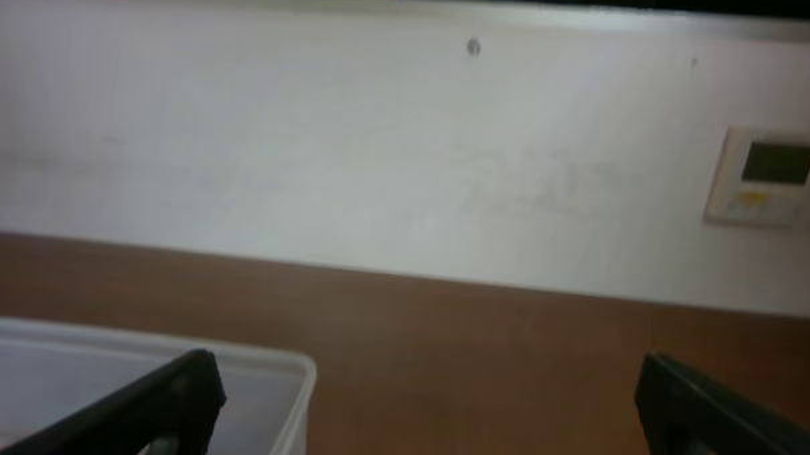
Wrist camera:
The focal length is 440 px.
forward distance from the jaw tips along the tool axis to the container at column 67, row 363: 17.7 cm
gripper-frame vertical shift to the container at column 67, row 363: down by 17.0 cm
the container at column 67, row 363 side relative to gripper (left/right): left
